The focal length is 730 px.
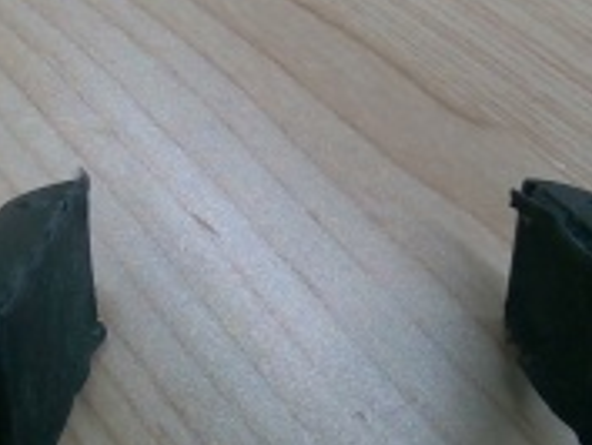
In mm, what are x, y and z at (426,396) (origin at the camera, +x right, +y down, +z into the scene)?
(18, 24, 105)

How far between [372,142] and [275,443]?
0.172ft

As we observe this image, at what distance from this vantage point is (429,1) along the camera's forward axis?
0.462 ft

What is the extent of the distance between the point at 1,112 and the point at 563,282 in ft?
0.308

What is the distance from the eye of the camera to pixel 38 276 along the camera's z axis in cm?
7.2

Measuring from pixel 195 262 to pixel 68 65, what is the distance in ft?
0.152

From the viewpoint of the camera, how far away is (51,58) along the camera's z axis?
129 mm

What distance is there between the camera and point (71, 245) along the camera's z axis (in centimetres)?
8.4

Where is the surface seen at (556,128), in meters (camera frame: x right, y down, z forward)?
(0.045, -0.016, 0.128)

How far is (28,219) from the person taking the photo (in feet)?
0.260

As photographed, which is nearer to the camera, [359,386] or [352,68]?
[359,386]

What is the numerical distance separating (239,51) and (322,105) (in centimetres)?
1.9

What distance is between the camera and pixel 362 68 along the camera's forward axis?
0.433 feet

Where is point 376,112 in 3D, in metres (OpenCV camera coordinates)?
(0.014, -0.019, 0.128)

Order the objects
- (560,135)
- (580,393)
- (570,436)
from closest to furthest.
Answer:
(580,393) → (570,436) → (560,135)

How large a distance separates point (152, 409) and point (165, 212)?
0.031 metres

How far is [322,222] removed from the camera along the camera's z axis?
0.384 ft

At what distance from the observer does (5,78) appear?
12.6cm

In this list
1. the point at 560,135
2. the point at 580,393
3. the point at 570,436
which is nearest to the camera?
the point at 580,393

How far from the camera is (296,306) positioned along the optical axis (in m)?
0.110

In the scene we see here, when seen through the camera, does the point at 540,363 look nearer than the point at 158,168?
Yes

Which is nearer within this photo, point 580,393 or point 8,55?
point 580,393

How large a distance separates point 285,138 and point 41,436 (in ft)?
0.219
